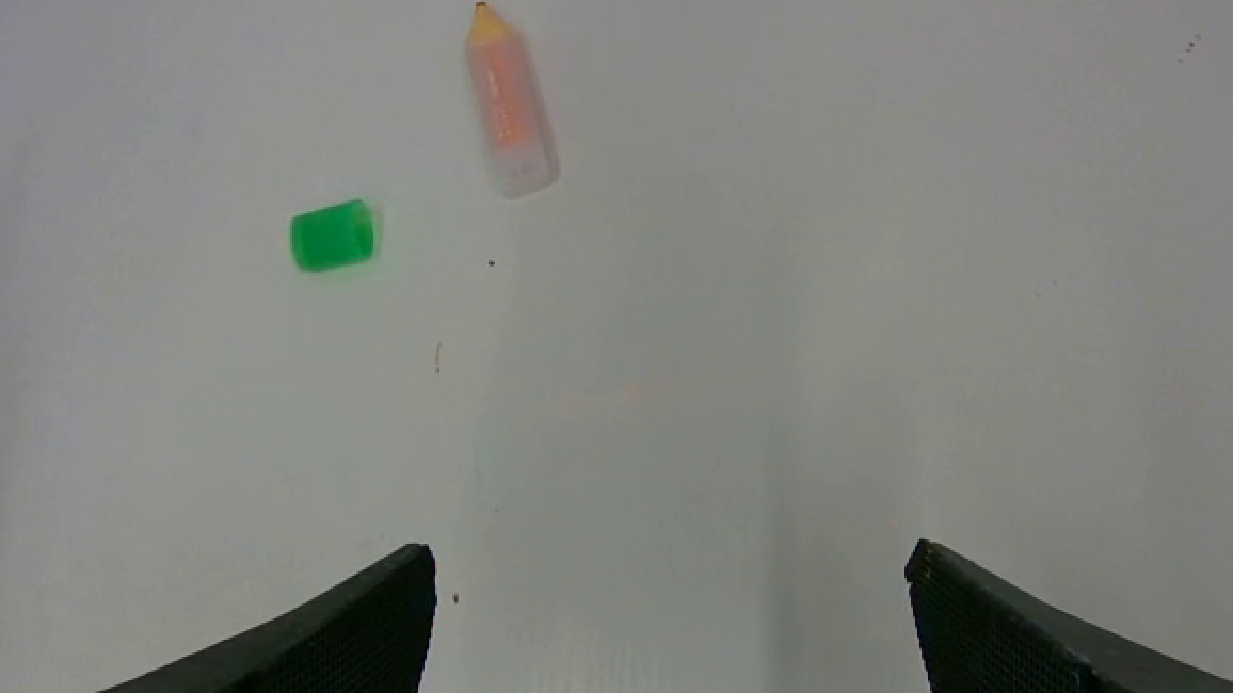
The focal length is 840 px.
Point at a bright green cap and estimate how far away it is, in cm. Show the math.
Location: (329, 237)
Edge pixels: (293, 246), (374, 227)
Size in the image = √((374 − 293)² + (246 − 227)²) = 83 px
True size ≈ 3.4 cm
Distance = focal length × true size / size in the image = 840 × 3.4 / 83 = 34.4 cm
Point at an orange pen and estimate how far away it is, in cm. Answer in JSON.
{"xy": [500, 67], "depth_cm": 36.7}
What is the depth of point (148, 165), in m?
0.395
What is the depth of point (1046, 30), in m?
0.327
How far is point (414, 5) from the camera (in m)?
0.393
